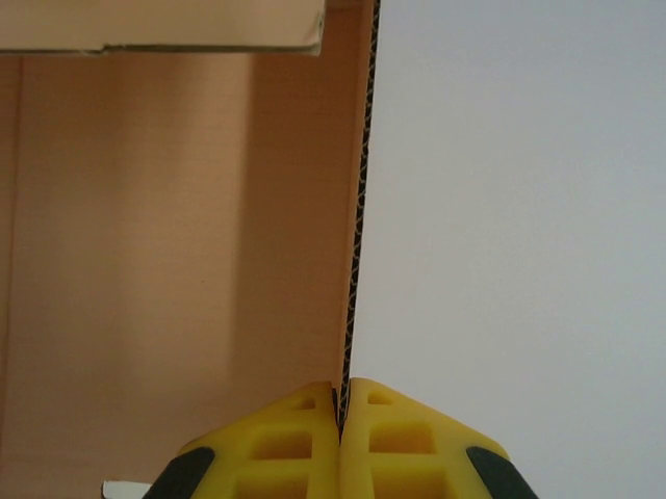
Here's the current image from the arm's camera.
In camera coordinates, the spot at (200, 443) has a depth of 7 cm.
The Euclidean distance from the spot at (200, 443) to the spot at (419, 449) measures 4 cm.
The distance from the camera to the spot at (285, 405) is 8 cm.
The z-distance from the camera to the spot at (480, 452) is 6 cm.
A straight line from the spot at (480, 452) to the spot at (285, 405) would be 4 cm long.
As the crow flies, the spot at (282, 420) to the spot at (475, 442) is 3 cm.
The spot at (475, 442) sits 6 cm from the camera.
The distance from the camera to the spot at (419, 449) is 7 cm.
